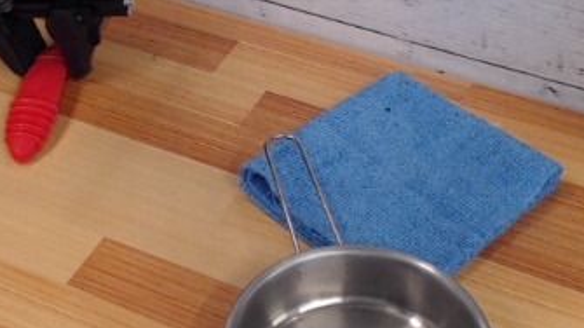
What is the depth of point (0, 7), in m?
0.520
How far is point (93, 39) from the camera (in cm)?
54.9
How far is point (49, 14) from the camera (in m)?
0.507
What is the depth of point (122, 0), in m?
0.505
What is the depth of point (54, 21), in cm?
50.7
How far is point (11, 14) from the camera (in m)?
0.523
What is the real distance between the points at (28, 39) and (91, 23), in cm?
3.8
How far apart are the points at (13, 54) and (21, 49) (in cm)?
1.0
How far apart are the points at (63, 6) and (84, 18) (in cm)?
1.5
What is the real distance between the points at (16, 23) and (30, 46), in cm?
1.9
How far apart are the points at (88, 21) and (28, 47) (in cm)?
5.2
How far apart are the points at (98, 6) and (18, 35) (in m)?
0.059
